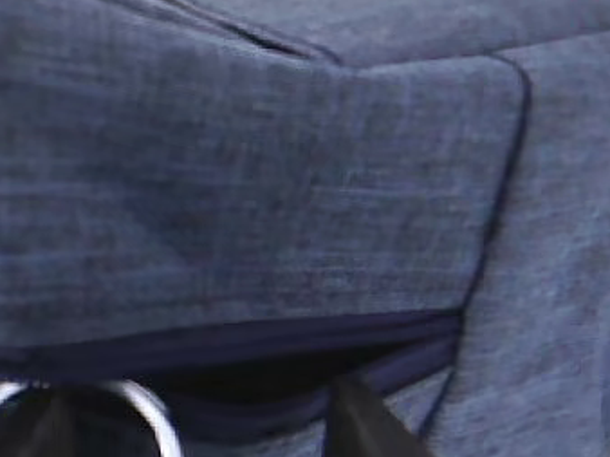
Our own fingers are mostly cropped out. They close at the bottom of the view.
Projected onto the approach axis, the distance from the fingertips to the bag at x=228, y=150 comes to 0.5in.
